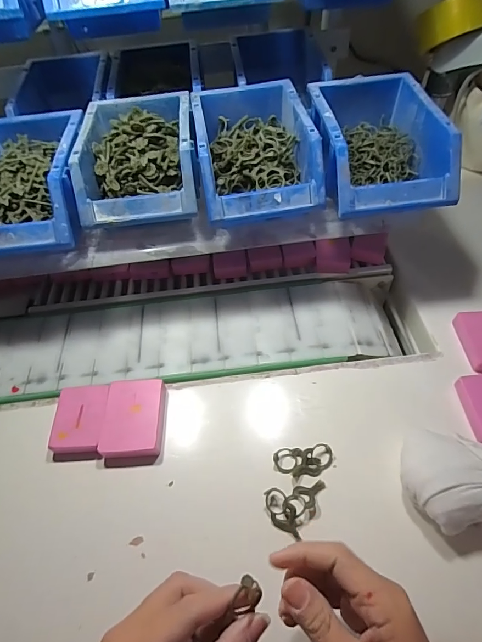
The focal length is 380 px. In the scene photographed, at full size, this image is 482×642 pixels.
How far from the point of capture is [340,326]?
45.1 centimetres

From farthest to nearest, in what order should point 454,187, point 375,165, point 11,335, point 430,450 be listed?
point 11,335, point 375,165, point 454,187, point 430,450

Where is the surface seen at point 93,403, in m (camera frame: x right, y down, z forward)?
(-0.158, 0.087, 0.400)

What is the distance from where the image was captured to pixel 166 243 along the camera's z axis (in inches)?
16.26

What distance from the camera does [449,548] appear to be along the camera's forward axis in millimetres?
316

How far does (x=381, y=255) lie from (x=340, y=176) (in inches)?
7.10

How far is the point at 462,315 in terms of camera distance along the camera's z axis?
43.7cm

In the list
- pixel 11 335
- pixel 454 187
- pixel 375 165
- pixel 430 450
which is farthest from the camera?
pixel 11 335

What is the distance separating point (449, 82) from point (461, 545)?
0.598 m

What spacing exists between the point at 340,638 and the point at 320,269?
387 mm

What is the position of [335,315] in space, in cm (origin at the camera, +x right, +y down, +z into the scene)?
(11.6, -0.7, 46.1)

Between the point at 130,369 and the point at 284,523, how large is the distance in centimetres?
23.0

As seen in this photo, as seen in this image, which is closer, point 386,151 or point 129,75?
point 386,151

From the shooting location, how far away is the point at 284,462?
0.366 m

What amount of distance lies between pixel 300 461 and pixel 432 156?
0.346 metres

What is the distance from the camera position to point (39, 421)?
0.425 meters

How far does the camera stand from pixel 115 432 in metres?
0.376

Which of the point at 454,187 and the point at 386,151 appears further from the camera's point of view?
the point at 386,151

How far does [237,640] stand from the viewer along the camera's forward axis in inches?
8.60

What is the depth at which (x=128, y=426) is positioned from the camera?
38.0cm

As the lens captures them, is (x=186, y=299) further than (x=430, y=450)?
Yes

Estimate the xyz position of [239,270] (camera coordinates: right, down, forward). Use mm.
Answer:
(-3, -70, 514)

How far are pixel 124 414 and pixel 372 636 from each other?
10.79 inches
